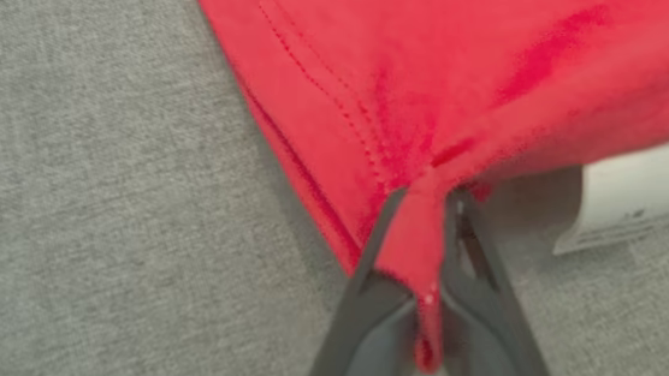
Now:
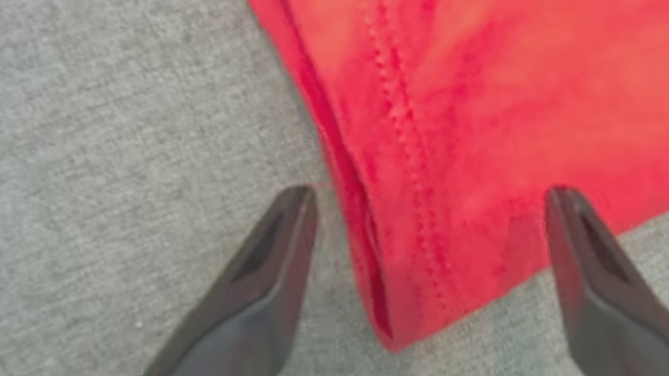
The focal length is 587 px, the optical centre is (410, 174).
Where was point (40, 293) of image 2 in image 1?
[18, 370]
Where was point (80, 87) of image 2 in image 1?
[99, 183]
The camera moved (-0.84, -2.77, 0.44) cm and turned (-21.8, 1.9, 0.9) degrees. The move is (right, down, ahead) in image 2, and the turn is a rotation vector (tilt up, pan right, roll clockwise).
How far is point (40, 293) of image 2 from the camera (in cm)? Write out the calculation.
Match in image 1: (18, 370)
Lens distortion: too large to triangulate
Depth: about 11.2 cm
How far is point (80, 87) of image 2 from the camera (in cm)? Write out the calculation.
Match in image 1: (99, 183)
Lens distortion: small
With the camera's turn undone = (99, 183) rotated by (21.8, -1.9, -0.9) degrees = (49, -47)
Parallax in y = -47 - 87 = -134 px
Pixels from centre = -47 - 174 = -221 px
Depth = (focal length * move down - pixels from centre * move ahead) / parallax = (587 * (-2.77) - (-221) * 0.44) / (-134) = (-1625.99 - (-97.24)) / (-134) = -1528.75 / (-134) = 11.4 cm
